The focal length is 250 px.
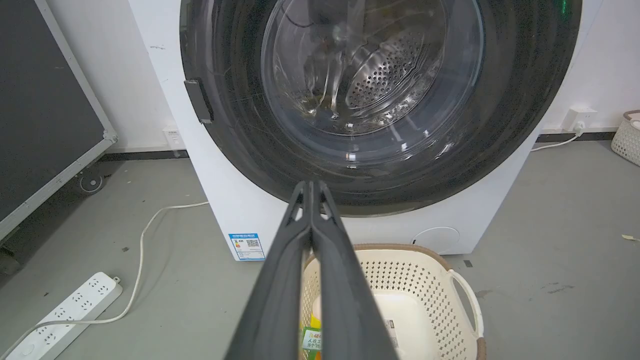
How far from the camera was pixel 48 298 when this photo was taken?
2.010ft

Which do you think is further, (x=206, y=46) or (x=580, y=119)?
(x=580, y=119)

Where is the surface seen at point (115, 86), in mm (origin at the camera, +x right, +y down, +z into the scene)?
(-771, -339, 906)

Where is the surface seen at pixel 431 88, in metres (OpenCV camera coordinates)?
(0.183, -0.138, 0.384)

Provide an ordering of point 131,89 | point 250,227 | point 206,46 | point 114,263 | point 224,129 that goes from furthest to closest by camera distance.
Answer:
point 131,89 > point 114,263 > point 250,227 > point 224,129 > point 206,46

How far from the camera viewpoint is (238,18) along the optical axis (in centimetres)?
29.0

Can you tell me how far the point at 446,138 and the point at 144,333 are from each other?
2.431 feet

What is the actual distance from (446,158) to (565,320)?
0.50m

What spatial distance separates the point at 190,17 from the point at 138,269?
27.31 inches

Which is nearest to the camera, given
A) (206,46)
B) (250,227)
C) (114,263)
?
(206,46)

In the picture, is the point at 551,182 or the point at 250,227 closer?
the point at 250,227

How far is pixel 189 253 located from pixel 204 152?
0.42 meters

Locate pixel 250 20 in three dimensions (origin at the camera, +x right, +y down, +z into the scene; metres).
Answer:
(-0.083, -0.193, 0.299)

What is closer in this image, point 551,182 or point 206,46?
point 206,46

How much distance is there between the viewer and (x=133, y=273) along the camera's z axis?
662 millimetres

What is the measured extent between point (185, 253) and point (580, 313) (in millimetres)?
998

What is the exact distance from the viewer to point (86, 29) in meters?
0.78

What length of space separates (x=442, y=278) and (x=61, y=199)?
137.4cm

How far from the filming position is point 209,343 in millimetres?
513

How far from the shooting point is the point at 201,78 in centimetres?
31.1

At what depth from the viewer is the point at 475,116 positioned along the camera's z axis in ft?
1.14

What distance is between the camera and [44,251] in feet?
2.44

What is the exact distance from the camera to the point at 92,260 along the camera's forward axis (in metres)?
0.70
